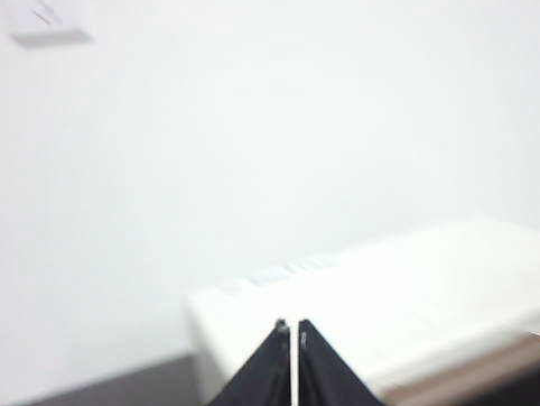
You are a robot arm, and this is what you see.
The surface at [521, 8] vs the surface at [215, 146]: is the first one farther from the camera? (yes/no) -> Yes.
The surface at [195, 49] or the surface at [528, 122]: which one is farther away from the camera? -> The surface at [528, 122].
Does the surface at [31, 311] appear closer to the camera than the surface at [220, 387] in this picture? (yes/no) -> No.
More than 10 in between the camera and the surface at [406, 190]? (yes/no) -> Yes.
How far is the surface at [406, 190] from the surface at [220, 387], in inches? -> 21.7 in.
